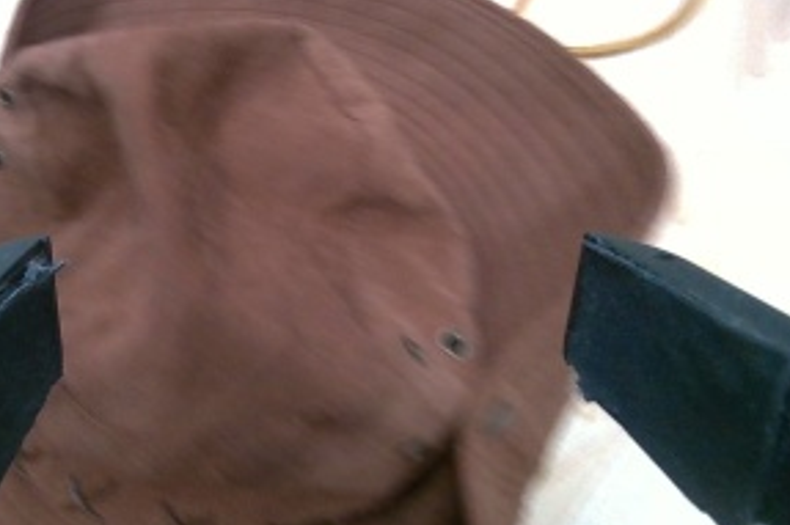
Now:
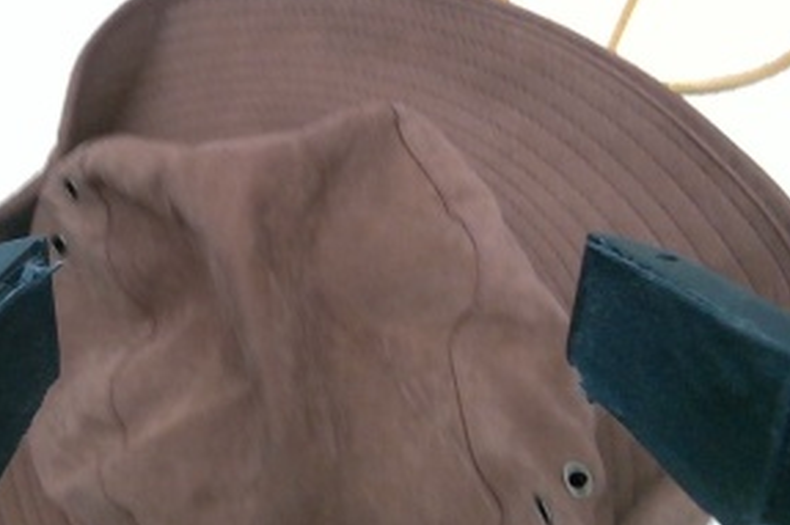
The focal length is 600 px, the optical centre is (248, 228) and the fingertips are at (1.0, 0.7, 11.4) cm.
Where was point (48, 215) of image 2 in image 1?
out of view
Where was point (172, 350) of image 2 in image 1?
[88, 226]
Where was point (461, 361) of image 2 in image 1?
[351, 239]
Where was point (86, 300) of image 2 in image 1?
[18, 208]
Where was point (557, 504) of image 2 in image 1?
[433, 355]
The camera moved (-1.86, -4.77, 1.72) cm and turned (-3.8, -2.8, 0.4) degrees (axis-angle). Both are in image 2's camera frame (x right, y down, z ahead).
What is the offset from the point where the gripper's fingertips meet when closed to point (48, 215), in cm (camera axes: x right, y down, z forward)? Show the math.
In image 1: out of view, so can't triangulate
Estimated depth: about 20.1 cm
Right of the camera = (x - centre x) * depth / focal length = (48 - 248) * 20.1 / 600 = -6.7 cm
Down from the camera = (y - centre y) * depth / focal length = (215 - 228) * 20.1 / 600 = -0.4 cm
Offset = (right, down, depth) - fingertips = (-6.7, -0.4, 20.1) - (1.0, 0.7, 11.4) = (-7.7, -1.1, 8.7) cm
Is that point where the fingertips would close? no
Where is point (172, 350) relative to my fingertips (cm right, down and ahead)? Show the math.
In image 1: (88, 226)
Lens distortion: small
With the camera's turn undone = (88, 226) rotated by (3.8, 2.8, -0.4) degrees = (119, 187)
Disparity in y = 187 - 350 = -163 px
Pixels from centre = 187 - 228 = -41 px
Depth = (focal length * move down - pixels from centre * move ahead) / disparity = (600 * (-4.77) - (-41) * 1.72) / (-163) = (-2862 - (-70.52)) / (-163) = -2791.48 / (-163) = 17.1 cm
Right of the camera = (x - centre x) * depth / focal length = (172 - 248) * 17.1 / 600 = -2.2 cm
Down from the camera = (y - centre y) * depth / focal length = (350 - 228) * 17.1 / 600 = 3.5 cm
Offset = (right, down, depth) - fingertips = (-2.2, 3.5, 17.1) - (1.0, 0.7, 11.4) = (-3.2, 2.8, 5.7) cm
Is that point where the fingertips would close? no
